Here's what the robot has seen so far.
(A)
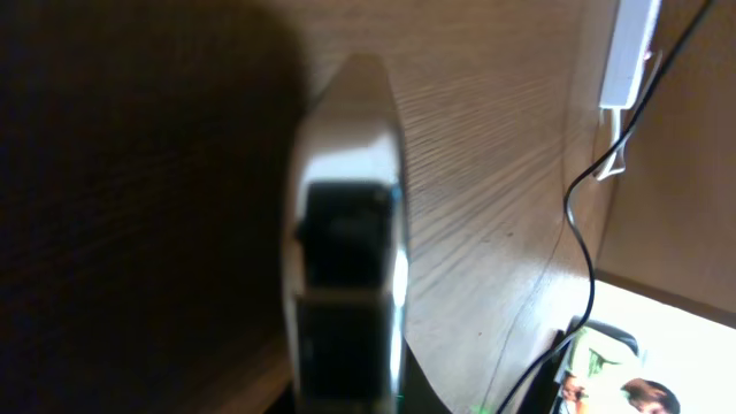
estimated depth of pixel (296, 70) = 9 cm
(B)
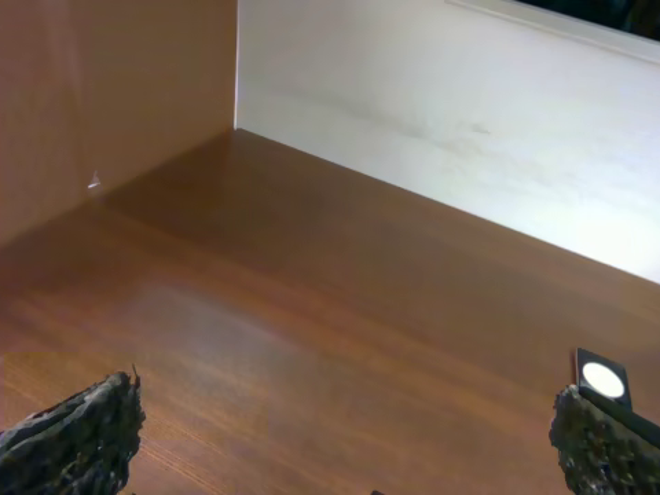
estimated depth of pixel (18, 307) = 52 cm
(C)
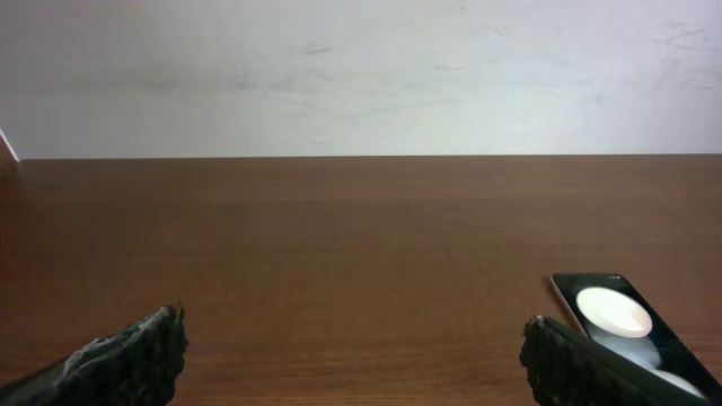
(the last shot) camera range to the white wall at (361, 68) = 55 cm
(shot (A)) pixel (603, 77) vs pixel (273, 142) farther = pixel (603, 77)
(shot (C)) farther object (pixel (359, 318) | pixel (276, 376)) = pixel (359, 318)
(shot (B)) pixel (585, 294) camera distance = 76 cm
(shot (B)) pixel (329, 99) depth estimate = 91 cm
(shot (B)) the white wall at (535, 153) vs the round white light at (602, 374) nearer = the round white light
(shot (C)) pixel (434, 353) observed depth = 29 cm
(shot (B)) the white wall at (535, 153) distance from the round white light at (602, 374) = 41 cm
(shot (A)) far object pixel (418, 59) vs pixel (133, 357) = pixel (418, 59)
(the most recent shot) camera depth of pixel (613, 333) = 30 cm
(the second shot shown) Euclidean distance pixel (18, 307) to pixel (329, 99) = 64 cm
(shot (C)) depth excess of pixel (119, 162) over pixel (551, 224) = 15 cm
